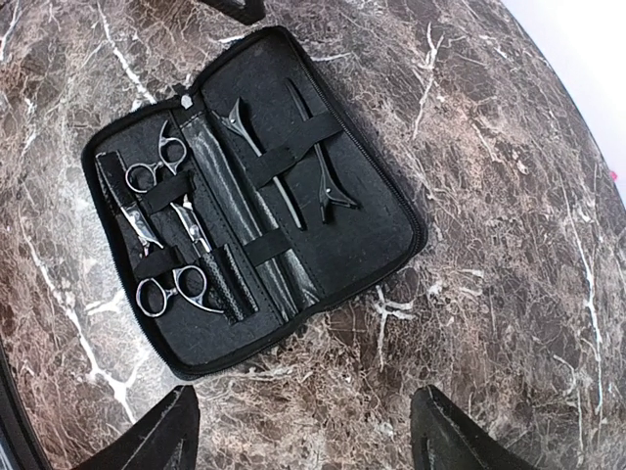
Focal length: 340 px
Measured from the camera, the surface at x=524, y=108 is 30.7 centimetres away.
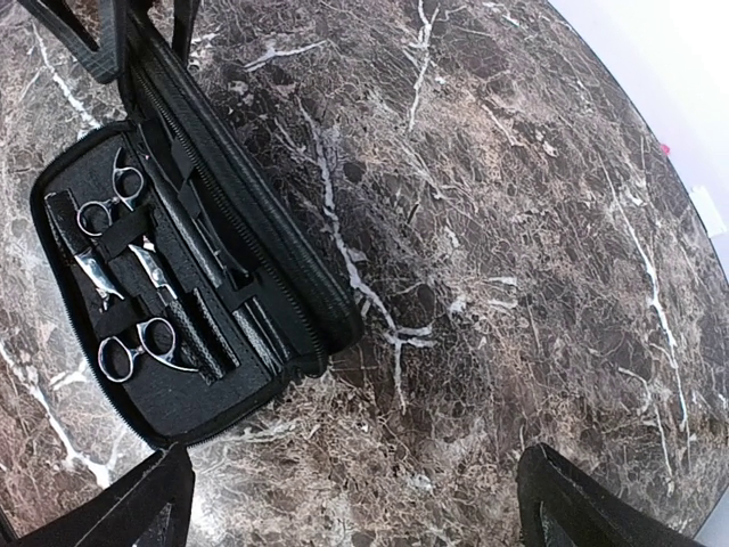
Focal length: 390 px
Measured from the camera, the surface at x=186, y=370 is 21.2 centimetres away.
